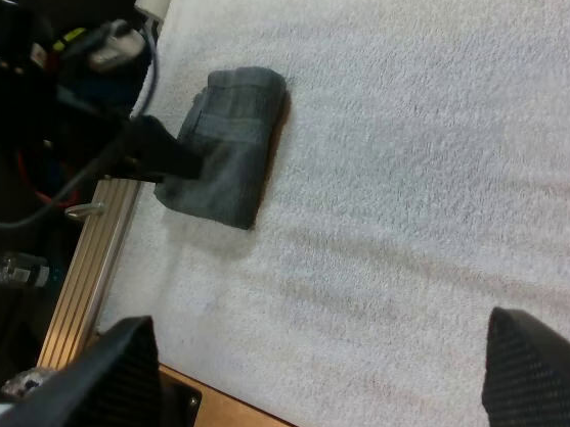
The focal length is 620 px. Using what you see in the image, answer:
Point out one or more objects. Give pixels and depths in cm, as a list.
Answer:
- aluminium rail (91,270): 74.1 cm
- folded towel (230,150): 59.5 cm

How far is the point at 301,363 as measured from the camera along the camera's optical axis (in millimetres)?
504

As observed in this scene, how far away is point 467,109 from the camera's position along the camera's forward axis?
0.457 meters

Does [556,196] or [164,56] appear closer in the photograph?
[556,196]

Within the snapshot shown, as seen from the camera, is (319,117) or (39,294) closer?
(319,117)

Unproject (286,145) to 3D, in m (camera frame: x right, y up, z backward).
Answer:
(0.001, 0.064, -0.583)

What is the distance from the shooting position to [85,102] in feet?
1.741

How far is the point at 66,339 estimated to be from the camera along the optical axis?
731mm

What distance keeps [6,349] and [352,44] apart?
1141 millimetres

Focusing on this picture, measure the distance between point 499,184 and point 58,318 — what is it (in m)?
0.548

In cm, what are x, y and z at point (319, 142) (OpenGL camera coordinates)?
(3.1, 6.3, -55.4)

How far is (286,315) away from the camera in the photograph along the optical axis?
52.9 centimetres

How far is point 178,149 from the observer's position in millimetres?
590

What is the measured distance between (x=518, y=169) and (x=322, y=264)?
0.570 ft

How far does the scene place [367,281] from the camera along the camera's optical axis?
0.480 meters

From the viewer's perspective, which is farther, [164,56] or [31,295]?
[31,295]

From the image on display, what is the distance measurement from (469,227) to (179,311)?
31.9cm

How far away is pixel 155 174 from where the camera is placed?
23.60 inches
